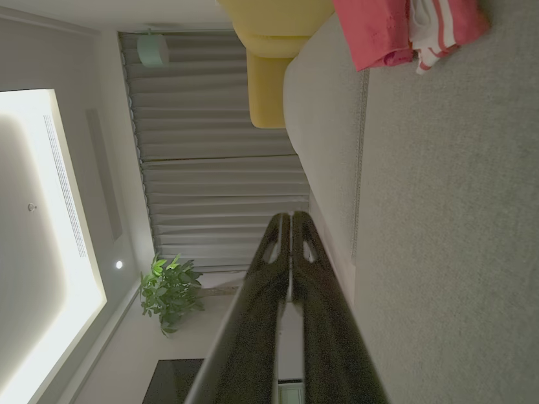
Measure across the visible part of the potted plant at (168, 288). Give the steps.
Real size: about 59.5 cm
Edges: (152, 267), (187, 312)
Apparent size = sqrt((187 - 152)^2 + (312 - 267)^2) = 57 px
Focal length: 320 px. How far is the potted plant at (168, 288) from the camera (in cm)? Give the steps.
Distance = focal length * real size / apparent size = 320 * 59.5 / 57 = 334.0 cm
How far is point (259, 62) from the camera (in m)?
2.54
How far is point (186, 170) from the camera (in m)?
3.65
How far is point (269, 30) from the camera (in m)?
1.30
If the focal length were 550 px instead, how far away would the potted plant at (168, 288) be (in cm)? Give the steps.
Distance = focal length * real size / apparent size = 550 * 59.5 / 57 = 574.1 cm
